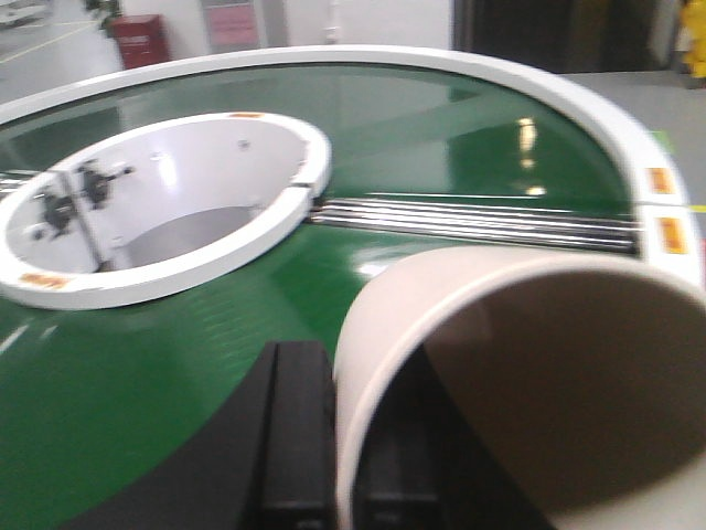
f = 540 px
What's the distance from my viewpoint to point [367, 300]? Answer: approximately 14.2 cm
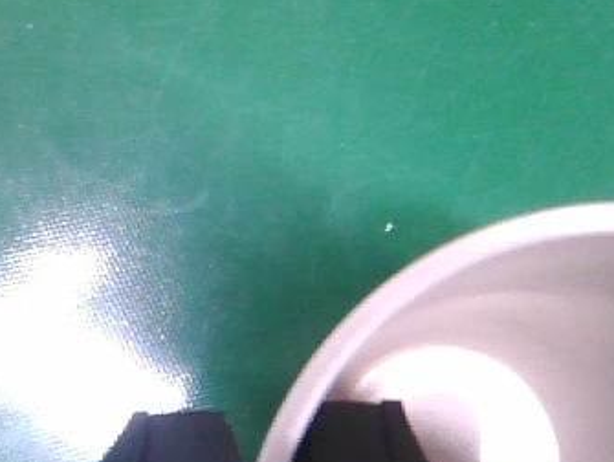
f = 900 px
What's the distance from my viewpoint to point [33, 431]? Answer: approximately 19.3 cm
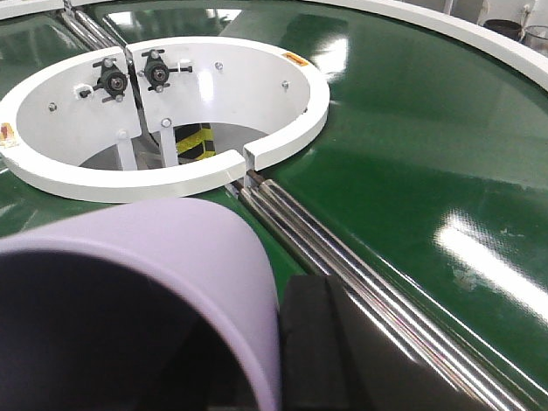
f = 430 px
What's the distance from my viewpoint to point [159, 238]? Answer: approximately 9.7 cm
